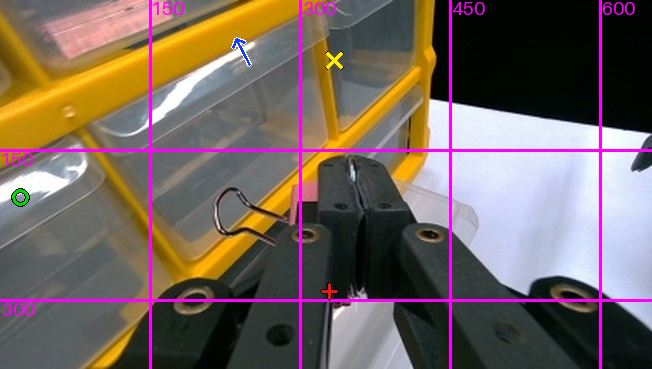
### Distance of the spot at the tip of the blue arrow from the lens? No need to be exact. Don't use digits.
Thirteen centimetres.

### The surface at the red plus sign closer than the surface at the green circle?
Yes.

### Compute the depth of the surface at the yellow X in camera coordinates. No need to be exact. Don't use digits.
Nineteen centimetres.

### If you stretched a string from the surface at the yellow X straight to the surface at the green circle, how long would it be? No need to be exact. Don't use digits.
Sixteen centimetres.

